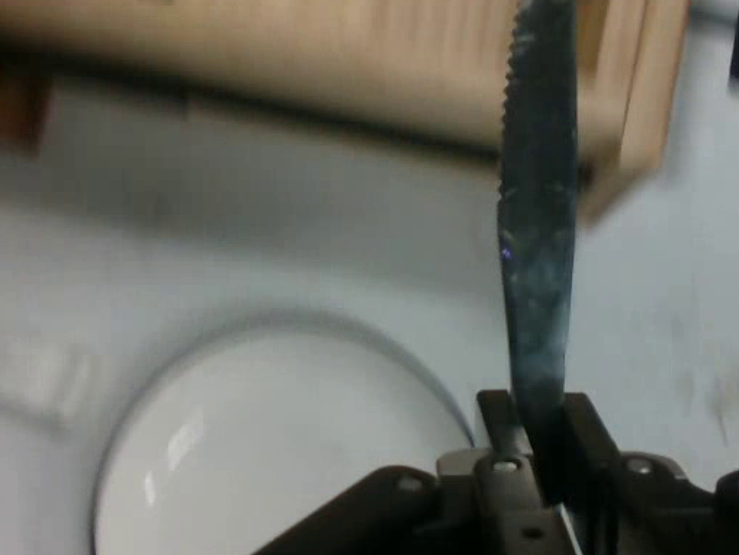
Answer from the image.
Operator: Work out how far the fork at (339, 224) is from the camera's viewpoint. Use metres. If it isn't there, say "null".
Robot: null
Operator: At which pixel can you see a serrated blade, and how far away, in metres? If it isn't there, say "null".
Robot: (543, 196), 0.170 m
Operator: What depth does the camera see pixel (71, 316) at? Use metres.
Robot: Depth: 0.440 m.
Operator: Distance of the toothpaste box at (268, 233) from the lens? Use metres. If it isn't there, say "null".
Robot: null
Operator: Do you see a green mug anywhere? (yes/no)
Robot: No.
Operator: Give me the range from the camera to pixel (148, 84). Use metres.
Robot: Roughly 0.436 m.
